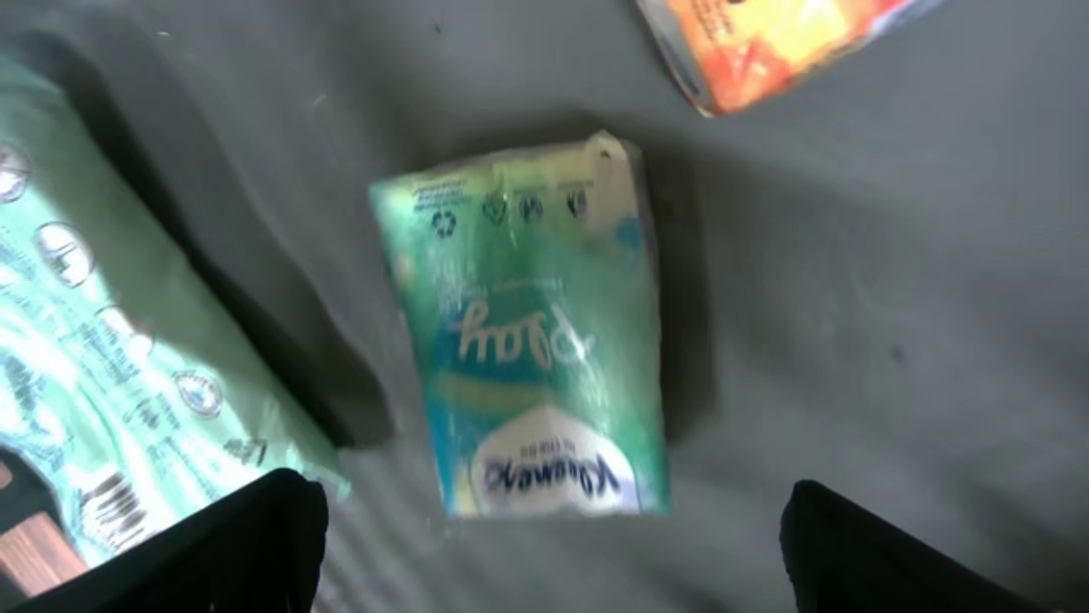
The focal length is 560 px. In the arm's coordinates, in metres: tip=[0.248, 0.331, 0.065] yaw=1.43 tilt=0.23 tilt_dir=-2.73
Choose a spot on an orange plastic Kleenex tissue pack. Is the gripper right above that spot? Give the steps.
Orange plastic Kleenex tissue pack: pixel (742, 45)
Where the gripper would land: (552, 453)
Error right in the picture ≈ 0.029 m
Error up in the picture ≈ 0.076 m
Picture right, in the arm's axes = (cos(yaw), sin(yaw)) = (cos(1.43), sin(1.43)) = (0.140, 0.990)
Picture up, in the arm's axes = (-sin(yaw), cos(yaw)) = (-0.990, 0.140)
Move = error right × picture right + error up × picture up = 0.029 × (0.140, 0.990) + 0.076 × (-0.990, 0.140) = (-0.071, 0.039) m
Target = tip + move = (0.248, 0.331) + (-0.071, 0.039) = (0.177, 0.370) m
Length of the move = √((-0.071)² + 0.039²) = 0.081 m
Lined up (within 0.02 m)? 0.081 ≥ 0.02, so no
